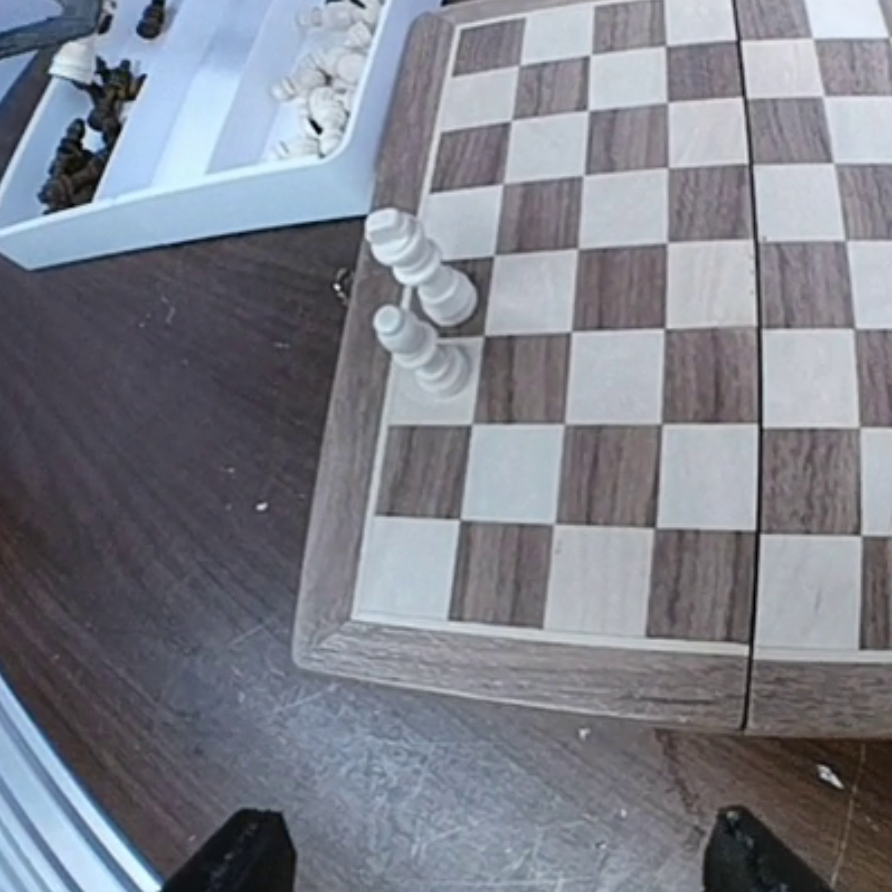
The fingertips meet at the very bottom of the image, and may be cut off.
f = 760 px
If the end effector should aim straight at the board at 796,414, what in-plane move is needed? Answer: Right 3.5 inches / up 0.6 inches.
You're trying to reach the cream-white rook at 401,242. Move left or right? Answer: Left.
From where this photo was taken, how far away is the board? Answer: 8.0 inches.
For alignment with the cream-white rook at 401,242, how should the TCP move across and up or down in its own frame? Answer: Left 0.9 inches / up 2.2 inches.
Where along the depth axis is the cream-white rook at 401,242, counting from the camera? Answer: 8.3 inches.
